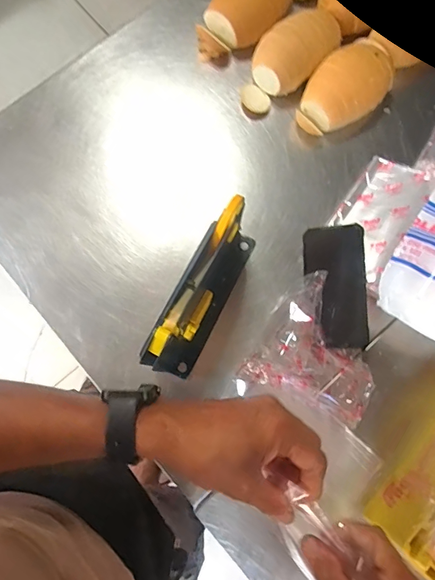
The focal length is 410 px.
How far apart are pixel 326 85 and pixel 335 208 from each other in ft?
0.586

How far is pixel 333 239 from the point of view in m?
0.531

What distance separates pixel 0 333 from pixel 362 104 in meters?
1.200

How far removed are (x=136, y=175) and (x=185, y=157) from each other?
7.8cm

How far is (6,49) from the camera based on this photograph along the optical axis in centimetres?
148.6

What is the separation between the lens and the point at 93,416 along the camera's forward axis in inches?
11.78

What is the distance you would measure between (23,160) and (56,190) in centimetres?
6.9

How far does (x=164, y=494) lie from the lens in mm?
748

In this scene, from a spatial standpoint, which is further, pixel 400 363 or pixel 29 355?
pixel 29 355

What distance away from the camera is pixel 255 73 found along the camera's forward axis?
61.8 cm

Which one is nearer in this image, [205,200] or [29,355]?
[205,200]

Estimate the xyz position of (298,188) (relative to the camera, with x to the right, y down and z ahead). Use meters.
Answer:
(0.119, -0.149, 0.605)

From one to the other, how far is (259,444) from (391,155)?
50.2cm

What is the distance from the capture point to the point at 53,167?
600 mm

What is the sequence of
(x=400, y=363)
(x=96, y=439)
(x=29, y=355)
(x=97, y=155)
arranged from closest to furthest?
1. (x=96, y=439)
2. (x=400, y=363)
3. (x=97, y=155)
4. (x=29, y=355)

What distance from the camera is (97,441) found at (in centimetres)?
29.5

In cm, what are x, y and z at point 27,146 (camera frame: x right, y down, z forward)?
(-27.8, -20.9, 60.5)

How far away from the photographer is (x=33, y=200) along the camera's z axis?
1.931 feet

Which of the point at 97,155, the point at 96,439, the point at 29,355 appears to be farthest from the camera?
the point at 29,355

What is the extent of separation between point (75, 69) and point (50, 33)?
45.40 inches

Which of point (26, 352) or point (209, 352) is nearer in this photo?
point (209, 352)

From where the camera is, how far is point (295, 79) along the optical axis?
0.609m

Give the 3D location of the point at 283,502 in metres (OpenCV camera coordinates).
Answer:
(0.051, 0.164, 0.319)
